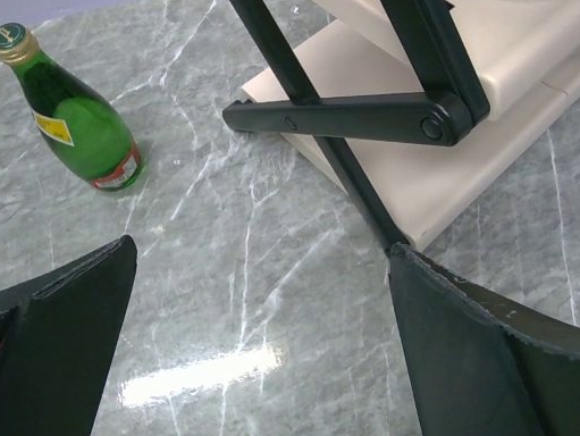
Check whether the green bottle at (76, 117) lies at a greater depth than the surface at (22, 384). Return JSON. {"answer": true}
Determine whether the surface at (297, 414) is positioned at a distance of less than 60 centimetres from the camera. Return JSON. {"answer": true}
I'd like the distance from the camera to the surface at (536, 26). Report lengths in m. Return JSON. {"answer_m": 0.215}
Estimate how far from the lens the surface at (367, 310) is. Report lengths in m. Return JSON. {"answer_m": 0.393}
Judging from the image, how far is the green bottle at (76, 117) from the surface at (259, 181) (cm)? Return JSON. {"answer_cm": 17.8}
